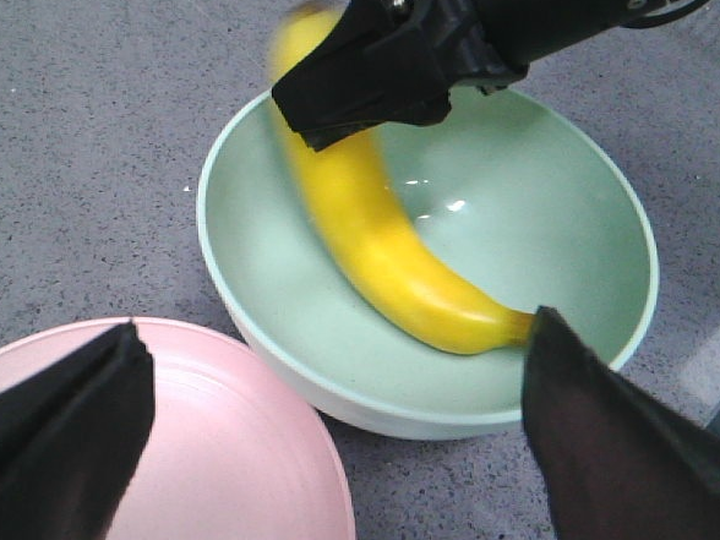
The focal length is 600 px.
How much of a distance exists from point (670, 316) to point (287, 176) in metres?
0.24

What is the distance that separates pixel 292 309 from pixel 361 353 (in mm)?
41

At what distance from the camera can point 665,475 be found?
0.07m

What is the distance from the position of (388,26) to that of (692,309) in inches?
11.05

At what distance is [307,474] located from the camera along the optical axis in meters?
0.26

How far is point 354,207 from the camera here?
283 mm

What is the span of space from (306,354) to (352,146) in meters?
0.10

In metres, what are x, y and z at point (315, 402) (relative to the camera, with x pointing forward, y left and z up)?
(0.225, 0.017, -0.049)

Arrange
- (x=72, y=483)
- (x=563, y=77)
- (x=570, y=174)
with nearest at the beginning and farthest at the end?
(x=72, y=483) → (x=570, y=174) → (x=563, y=77)

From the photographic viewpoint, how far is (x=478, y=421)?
20.3 centimetres

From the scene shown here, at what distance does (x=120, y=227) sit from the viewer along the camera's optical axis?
34.7 centimetres

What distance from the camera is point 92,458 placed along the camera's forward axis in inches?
3.44

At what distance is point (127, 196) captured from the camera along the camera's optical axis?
14.19 inches

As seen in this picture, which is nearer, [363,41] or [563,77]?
[363,41]

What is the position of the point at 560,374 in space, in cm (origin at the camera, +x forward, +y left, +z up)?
(10.1, -3.3, -1.7)

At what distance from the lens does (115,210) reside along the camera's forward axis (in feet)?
1.16

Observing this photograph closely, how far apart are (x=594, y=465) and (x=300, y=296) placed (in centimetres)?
23.1

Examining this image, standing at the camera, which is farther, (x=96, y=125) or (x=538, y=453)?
(x=96, y=125)

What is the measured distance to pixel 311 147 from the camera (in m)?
0.26

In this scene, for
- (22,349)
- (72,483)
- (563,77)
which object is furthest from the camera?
(563,77)

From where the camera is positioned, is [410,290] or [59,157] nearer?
[410,290]

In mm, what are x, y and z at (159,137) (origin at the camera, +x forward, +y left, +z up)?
(393, 132, 87)

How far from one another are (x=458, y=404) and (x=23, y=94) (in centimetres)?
34.6
